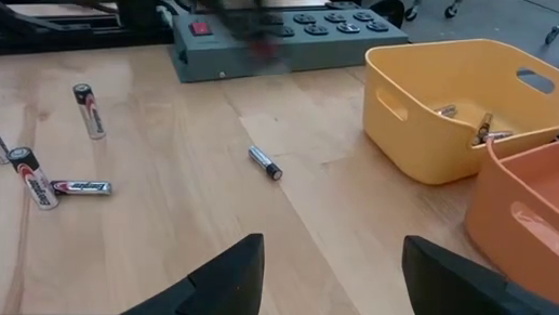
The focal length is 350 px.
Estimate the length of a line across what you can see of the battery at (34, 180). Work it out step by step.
Physical size: about 5.0 cm
Opposite edges: (16, 148), (50, 208)
Apparent size = sqrt((50 - 16)^2 + (208 - 148)^2) = 69 px
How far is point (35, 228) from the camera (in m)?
0.24
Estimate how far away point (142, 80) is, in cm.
40.6
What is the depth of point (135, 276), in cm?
22.5
